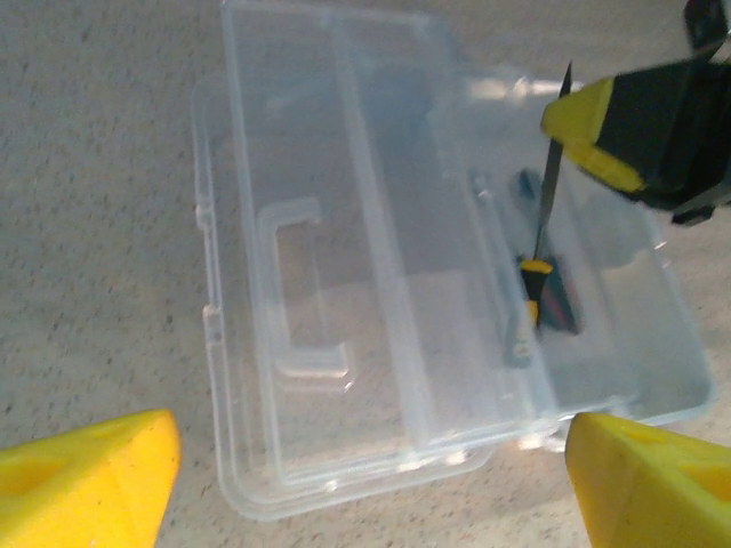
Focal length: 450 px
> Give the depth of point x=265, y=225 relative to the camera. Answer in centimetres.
31.7 centimetres
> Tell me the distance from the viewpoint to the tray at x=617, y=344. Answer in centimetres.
36.5 centimetres
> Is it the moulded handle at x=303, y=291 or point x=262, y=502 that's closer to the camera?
Point x=262, y=502
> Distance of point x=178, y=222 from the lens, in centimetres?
30.7 centimetres
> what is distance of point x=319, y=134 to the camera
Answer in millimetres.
360 millimetres
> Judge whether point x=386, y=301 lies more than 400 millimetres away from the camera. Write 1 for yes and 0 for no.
0
